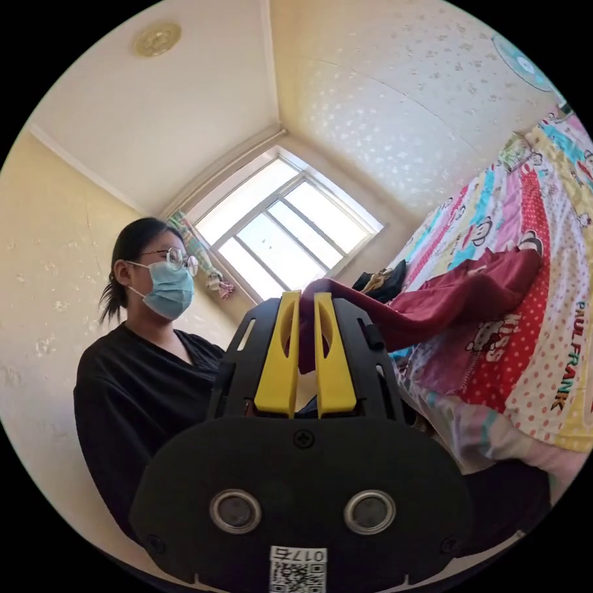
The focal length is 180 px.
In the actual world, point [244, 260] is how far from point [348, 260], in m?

1.45 meters.

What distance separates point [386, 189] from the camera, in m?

2.03 meters.

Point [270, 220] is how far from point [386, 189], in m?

1.71 meters.

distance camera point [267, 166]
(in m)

2.71 meters.

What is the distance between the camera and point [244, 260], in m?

2.55 meters.

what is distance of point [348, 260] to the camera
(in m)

2.29 meters.

